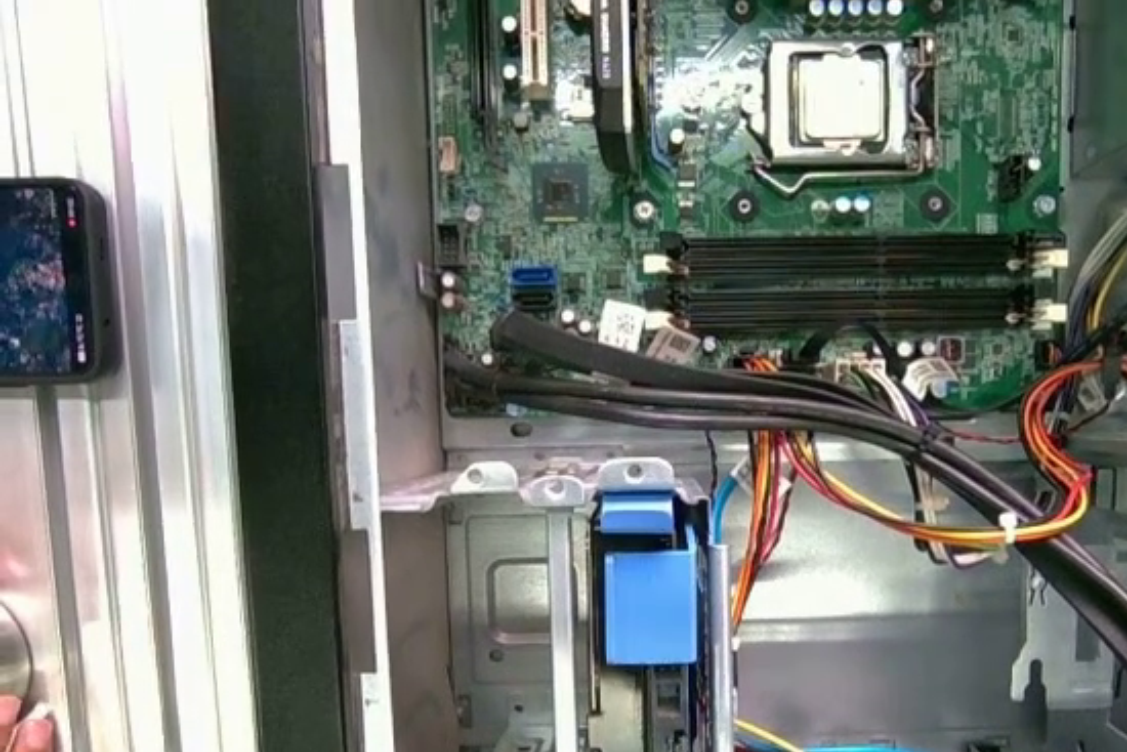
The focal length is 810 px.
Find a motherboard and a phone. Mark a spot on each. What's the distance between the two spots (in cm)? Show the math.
Motherboard: pixel (689, 181), depth: about 31.7 cm
Phone: pixel (56, 296), depth: about 32.2 cm
Offset across the image: about 25.8 cm
Depth offset = 32.2 - 31.7 = 0.5 cm
Total distance = sqrt(offset across the image^2 + depth offset^2) = sqrt(25.8^2 + 0.5^2) = 25.8 cm
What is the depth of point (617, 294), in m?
0.321
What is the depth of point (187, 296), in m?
0.334
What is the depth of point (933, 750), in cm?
35.7
